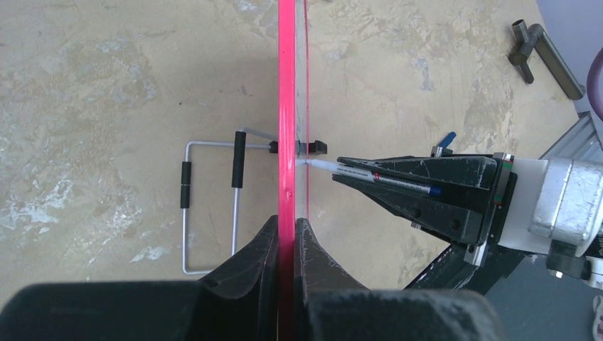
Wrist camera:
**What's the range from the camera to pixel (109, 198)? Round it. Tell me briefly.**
Somewhere near 0.32 metres.

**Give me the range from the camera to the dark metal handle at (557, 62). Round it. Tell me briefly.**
The depth is 0.60 metres.

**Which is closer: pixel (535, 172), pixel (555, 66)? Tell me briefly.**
That would be pixel (535, 172).

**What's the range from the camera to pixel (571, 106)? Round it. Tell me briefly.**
Close to 0.64 metres.

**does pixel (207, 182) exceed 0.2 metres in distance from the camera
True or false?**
True

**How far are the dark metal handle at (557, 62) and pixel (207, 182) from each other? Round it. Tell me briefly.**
That's roughly 0.70 metres.

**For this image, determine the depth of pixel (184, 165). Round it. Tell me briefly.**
Pixel (184, 165) sits about 0.35 metres away.

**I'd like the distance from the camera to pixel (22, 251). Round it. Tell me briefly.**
It's about 0.29 metres away.

